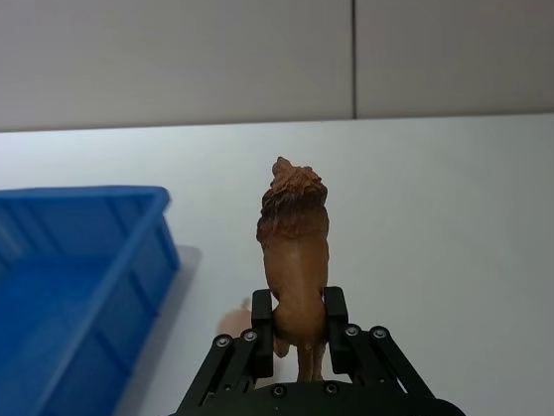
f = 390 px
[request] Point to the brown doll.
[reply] 294,229
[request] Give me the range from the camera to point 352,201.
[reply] Close to 380 mm.
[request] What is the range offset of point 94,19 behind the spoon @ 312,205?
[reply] There isn't a spoon in this view.
